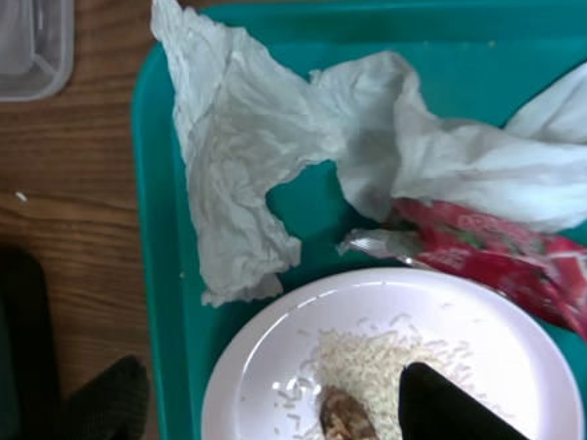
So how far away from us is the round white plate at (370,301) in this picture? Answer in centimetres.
Around 21 centimetres.
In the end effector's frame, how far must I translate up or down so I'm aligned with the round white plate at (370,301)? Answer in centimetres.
Down: 5 centimetres.
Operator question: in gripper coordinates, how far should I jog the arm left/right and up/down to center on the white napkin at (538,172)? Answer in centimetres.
Right: 10 centimetres; up: 2 centimetres.
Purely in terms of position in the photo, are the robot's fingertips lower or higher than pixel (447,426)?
Higher.
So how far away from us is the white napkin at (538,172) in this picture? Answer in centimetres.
Around 15 centimetres.
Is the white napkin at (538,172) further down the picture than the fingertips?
No.
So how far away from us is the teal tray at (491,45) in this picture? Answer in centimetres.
Around 19 centimetres.
